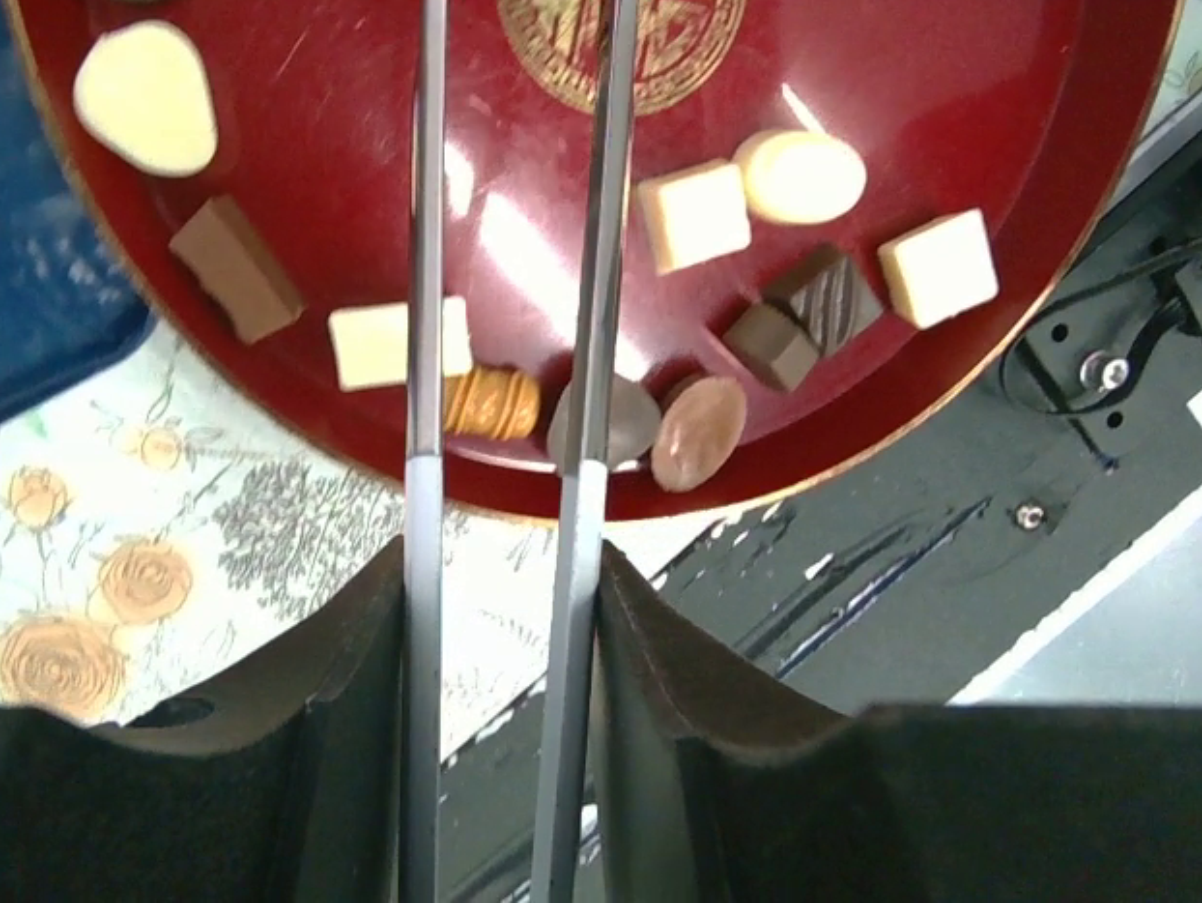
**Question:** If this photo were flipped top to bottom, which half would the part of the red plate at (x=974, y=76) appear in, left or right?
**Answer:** Right.

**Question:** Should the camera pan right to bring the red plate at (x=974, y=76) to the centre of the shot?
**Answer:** Yes.

